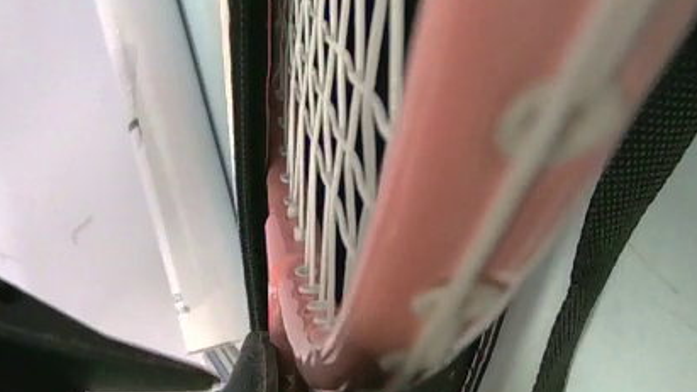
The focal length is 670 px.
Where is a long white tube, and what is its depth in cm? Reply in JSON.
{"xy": [146, 38], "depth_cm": 51.7}
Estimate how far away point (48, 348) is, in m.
0.23
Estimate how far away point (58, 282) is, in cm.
78.6
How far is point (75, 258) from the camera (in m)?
0.79
